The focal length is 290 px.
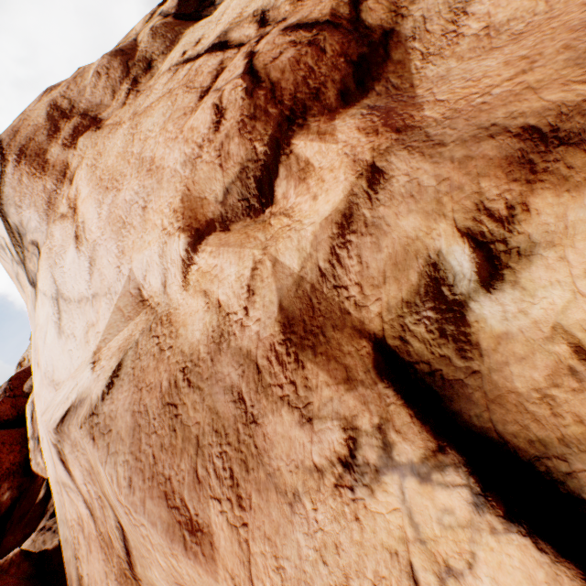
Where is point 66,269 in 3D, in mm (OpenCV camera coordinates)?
(-4030, -415, 5211)

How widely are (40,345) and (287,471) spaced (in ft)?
21.5

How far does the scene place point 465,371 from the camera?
2043 mm

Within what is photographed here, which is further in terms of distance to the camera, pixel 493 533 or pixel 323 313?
pixel 323 313

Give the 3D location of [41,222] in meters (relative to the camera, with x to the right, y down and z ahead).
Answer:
(-5.35, -1.51, 6.24)

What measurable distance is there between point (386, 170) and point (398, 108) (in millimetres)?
973

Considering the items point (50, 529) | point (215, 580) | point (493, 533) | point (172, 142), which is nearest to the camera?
point (493, 533)

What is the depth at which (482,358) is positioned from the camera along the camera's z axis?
6.61 ft

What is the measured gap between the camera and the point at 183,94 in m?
4.64

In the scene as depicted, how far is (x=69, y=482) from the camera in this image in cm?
366

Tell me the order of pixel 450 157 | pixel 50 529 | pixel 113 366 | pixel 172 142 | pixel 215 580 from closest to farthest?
pixel 450 157
pixel 215 580
pixel 113 366
pixel 172 142
pixel 50 529

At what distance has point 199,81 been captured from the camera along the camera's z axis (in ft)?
15.2

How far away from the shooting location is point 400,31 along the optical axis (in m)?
3.42

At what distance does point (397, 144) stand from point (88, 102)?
8.14 metres

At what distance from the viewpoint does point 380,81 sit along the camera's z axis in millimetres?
3234

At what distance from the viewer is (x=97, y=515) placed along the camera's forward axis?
11.0ft

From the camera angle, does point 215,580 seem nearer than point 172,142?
Yes

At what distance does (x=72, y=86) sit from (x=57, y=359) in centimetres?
683

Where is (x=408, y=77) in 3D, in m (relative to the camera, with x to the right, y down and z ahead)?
(1.27, -2.37, 3.22)

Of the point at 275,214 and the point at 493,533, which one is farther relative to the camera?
the point at 275,214

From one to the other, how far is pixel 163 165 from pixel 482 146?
12.0 ft

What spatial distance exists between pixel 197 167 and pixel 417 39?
2.90 meters

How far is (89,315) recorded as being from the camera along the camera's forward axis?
4.74 m
